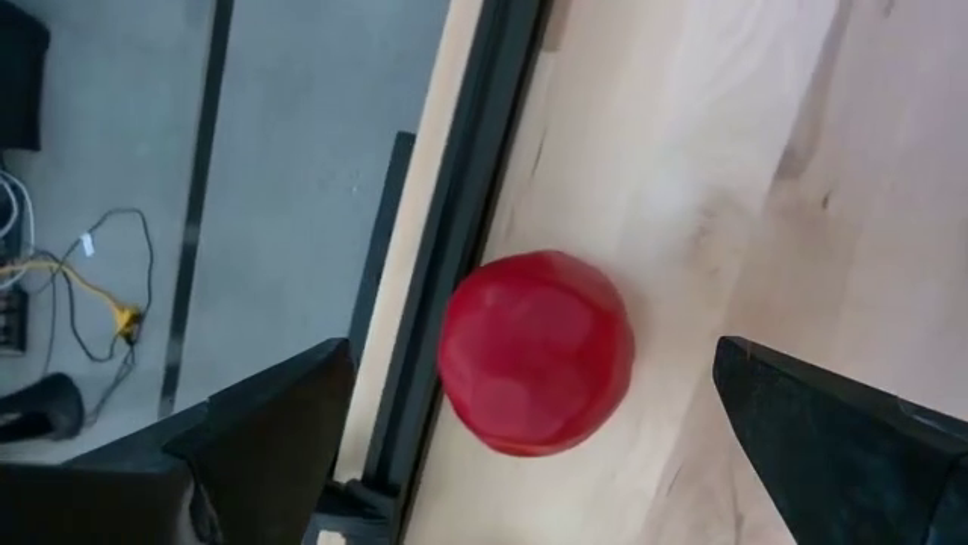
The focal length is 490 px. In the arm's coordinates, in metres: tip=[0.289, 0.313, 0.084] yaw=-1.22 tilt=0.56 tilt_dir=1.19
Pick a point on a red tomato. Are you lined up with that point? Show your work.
Red tomato: at (539, 351)
Going straight down, the gripper lands at: (572, 346)
Gap right in the picture ≈ -0.009 m
Gap up in the picture ≈ -0.002 m
Picture right, in the arm's axes = (cos(yaw), sin(yaw)) = (cos(-1.22), sin(-1.22)) = (0.344, -0.939)
Picture up, in the arm's axes = (-sin(yaw), cos(yaw)) = (0.939, 0.344)
Move = gap right × picture right + gap up × picture up = -0.009 × (0.344, -0.939) + (-0.002) × (0.939, 0.344) = (-0.005, 0.008) m
Target = tip + move = (0.289, 0.313) + (-0.005, 0.008) = (0.284, 0.321) m
Length of the move = √((-0.005)² + 0.008²) = 0.009 m
Lined up (within 0.02 m)? 0.009 < 0.02, so yes
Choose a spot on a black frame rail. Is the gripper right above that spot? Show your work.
Black frame rail: at (452, 227)
Going straight down, the gripper lands at: (572, 346)
Gap right in the picture ≈ -0.056 m
Gap up in the picture ≈ 0.040 m
Picture right, in the arm's axes = (cos(yaw), sin(yaw)) = (cos(-1.22), sin(-1.22)) = (0.344, -0.939)
Picture up, in the arm's axes = (-sin(yaw), cos(yaw)) = (0.939, 0.344)
Move = gap right × picture right + gap up × picture up = -0.056 × (0.344, -0.939) + 0.040 × (0.939, 0.344) = (0.018, 0.066) m
Target = tip + move = (0.289, 0.313) + (0.018, 0.066) = (0.307, 0.379) m
Length of the move = √(0.018² + 0.066²) = 0.068 m
Lined up (within 0.02 m)? 0.068 ≥ 0.02, so no
